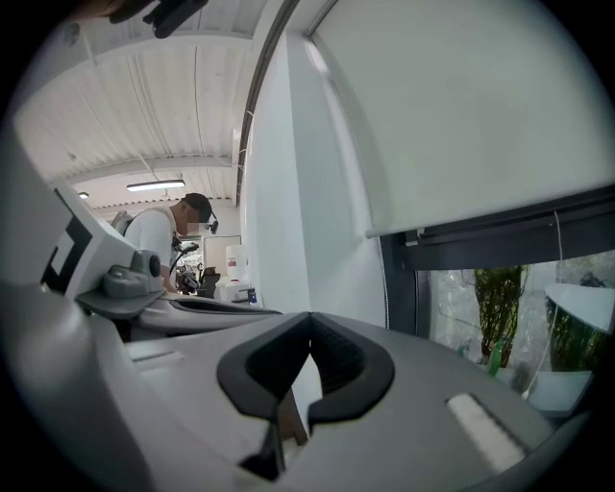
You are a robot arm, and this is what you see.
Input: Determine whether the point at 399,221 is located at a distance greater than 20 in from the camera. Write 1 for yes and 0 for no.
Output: 0
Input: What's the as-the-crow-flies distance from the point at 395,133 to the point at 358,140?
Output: 11.8 cm or so.
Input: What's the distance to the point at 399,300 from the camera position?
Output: It's 35.5 cm away.
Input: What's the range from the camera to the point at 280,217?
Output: It's about 39.4 cm away.
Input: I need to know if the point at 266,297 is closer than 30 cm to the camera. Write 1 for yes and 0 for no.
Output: 0
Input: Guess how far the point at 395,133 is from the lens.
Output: That's 25.1 cm.
